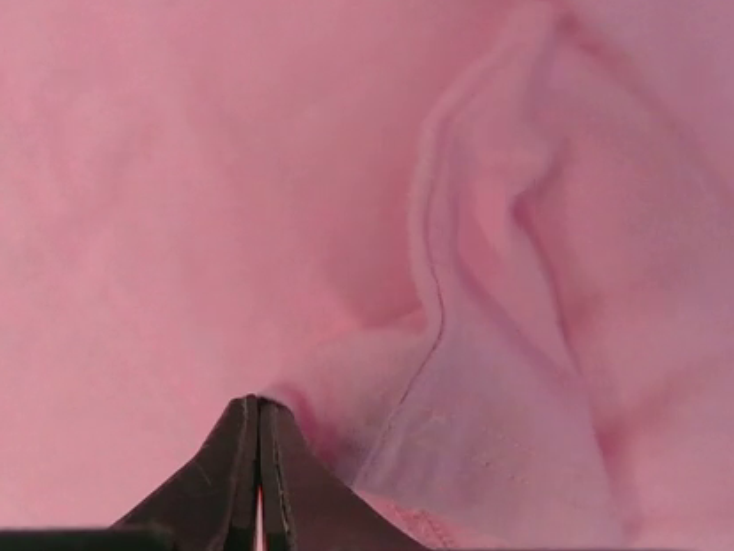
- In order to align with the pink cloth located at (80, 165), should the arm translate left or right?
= left
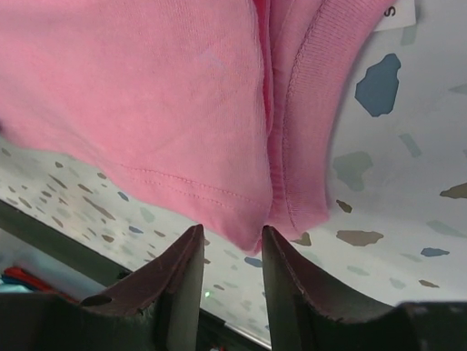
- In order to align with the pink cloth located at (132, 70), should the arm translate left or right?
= left
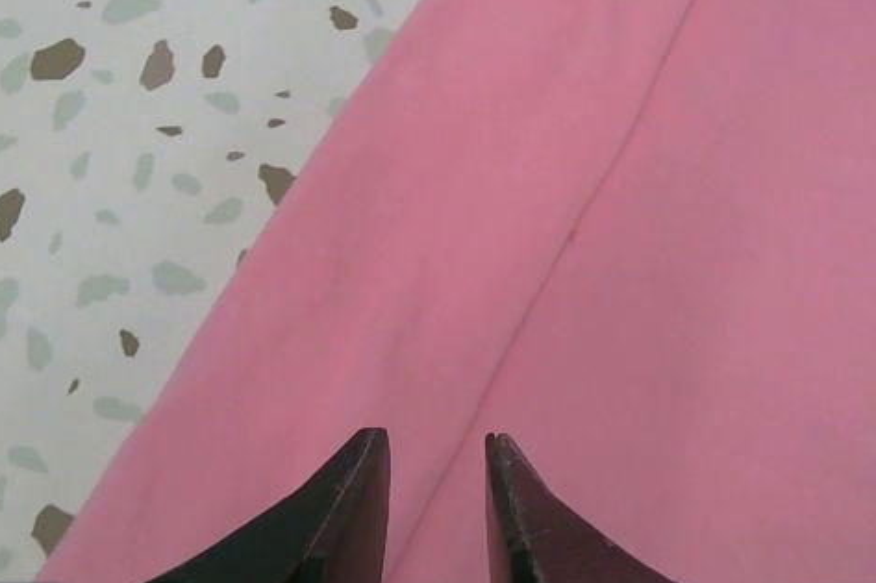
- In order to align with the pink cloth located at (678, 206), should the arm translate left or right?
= right
